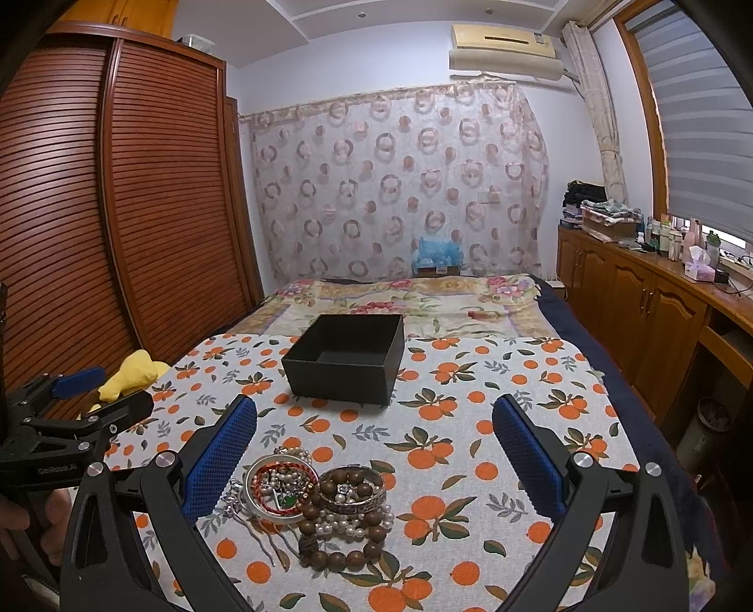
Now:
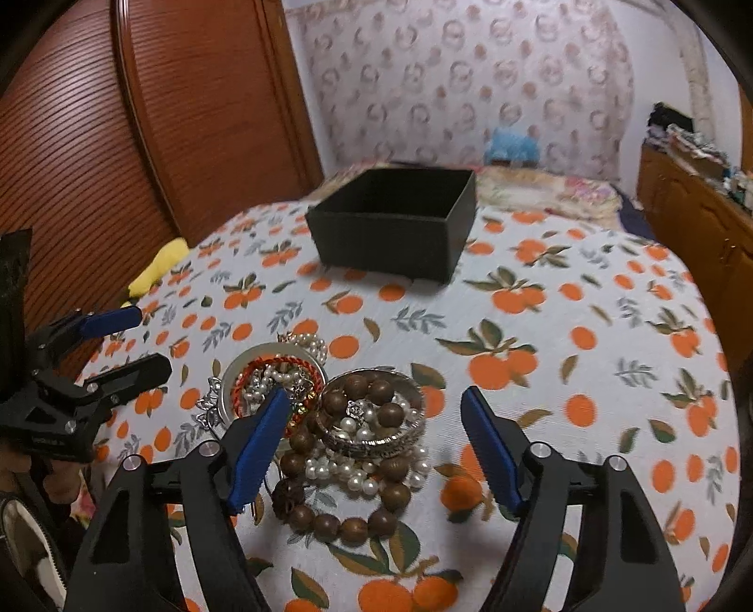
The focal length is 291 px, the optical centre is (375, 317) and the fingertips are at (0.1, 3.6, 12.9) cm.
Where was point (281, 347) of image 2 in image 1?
[279, 457]
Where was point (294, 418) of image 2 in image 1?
[300, 499]
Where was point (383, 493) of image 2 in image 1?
[368, 534]
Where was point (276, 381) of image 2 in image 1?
[281, 479]
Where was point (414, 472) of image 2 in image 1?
[385, 520]
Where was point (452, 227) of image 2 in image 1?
[388, 366]
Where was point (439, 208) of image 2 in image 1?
[377, 347]
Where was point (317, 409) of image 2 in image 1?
[317, 492]
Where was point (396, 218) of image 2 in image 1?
[346, 364]
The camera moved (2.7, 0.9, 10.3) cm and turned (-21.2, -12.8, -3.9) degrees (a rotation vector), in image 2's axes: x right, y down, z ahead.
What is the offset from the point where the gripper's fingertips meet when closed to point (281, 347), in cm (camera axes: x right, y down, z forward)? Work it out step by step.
Match in image 1: (279, 457)
Lens distortion: too large to triangulate
Depth ≈ 18.4 cm
Right of the camera ≈ -6.2 cm
Down from the camera ≈ 2.0 cm
Offset = (right, down, depth) - fingertips = (-6.2, 2.0, 18.4) - (0.1, 3.6, 12.9) = (-6.3, -1.6, 5.5) cm
Would the fingertips close on that exact spot? no
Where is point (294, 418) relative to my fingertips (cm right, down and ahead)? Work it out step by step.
Match in image 1: (300, 499)
Lens distortion: too large to triangulate
Depth ≈ 15.5 cm
Right of the camera ≈ -4.6 cm
Down from the camera ≈ 5.8 cm
Offset = (right, down, depth) - fingertips = (-4.6, 5.8, 15.5) - (0.1, 3.6, 12.9) = (-4.7, 2.2, 2.6) cm
Would the fingertips close on that exact spot? no
